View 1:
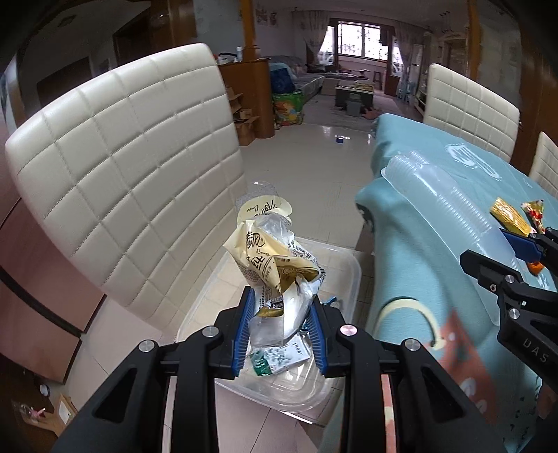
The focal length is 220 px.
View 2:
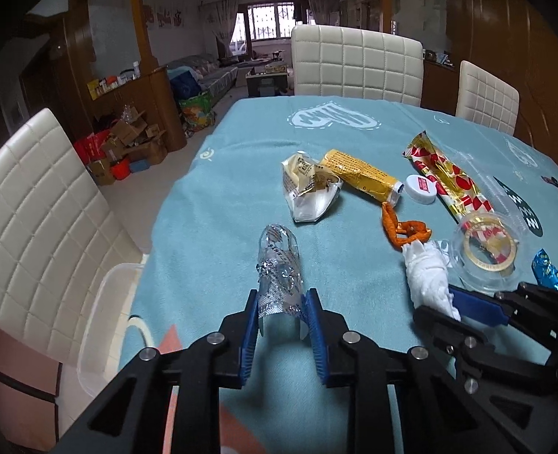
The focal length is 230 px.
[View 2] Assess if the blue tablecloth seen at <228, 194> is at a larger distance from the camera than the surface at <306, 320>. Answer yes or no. Yes
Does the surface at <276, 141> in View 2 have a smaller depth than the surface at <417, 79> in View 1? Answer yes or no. Yes
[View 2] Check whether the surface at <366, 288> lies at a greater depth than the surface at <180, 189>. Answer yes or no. No
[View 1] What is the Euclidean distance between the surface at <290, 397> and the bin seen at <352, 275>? Roughly 0.255 m
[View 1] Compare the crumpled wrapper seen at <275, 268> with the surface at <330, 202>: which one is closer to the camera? The crumpled wrapper seen at <275, 268>
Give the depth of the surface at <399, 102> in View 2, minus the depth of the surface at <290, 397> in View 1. 0.221 m
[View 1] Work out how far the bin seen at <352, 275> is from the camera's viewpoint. Roughly 0.319 m
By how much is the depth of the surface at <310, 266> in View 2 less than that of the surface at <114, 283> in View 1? 0.066 m
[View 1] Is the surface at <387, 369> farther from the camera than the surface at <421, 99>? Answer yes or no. No
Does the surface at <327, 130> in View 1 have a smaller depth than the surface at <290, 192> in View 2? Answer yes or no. No
